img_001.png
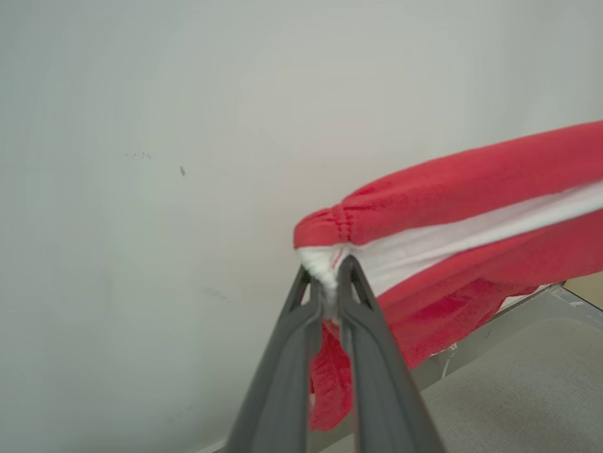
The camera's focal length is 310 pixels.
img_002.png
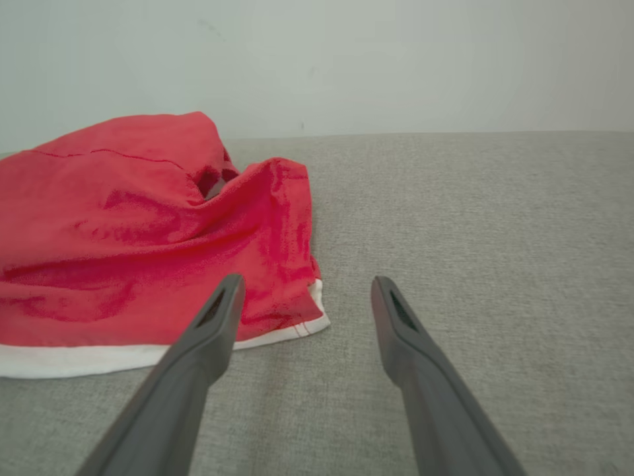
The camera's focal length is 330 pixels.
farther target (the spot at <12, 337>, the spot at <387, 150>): The spot at <387, 150>
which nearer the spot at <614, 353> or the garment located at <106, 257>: The spot at <614, 353>
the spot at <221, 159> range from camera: 20.7 cm
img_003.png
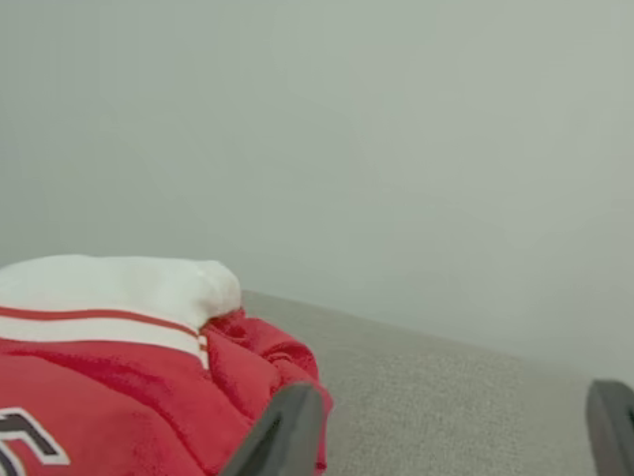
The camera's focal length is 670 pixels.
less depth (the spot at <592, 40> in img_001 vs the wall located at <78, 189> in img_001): The wall located at <78, 189> in img_001
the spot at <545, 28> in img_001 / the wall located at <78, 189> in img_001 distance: 49.1 cm
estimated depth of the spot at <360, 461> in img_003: 28.1 cm
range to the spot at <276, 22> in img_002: 47.9 cm
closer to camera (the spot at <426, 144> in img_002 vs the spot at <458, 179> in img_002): The spot at <458, 179> in img_002
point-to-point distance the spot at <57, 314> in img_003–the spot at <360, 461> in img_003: 13.2 cm
